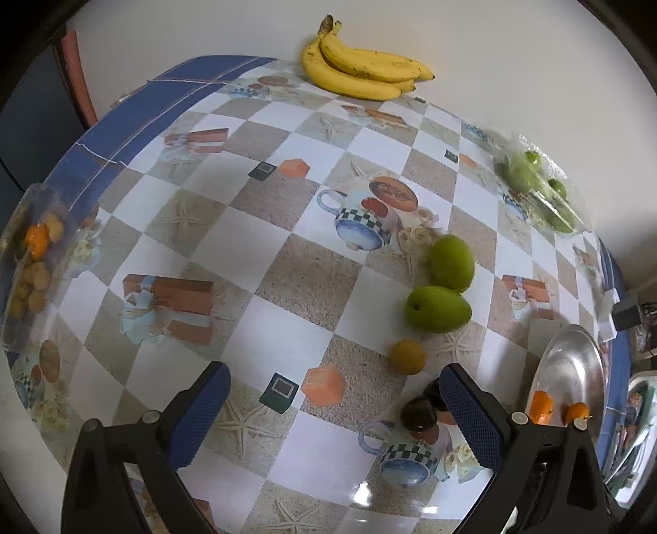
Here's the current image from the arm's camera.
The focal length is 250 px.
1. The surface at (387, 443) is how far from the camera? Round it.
16 cm or so.
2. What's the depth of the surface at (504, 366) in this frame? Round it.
20 cm, roughly.
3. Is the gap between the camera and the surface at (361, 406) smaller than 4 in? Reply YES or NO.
NO
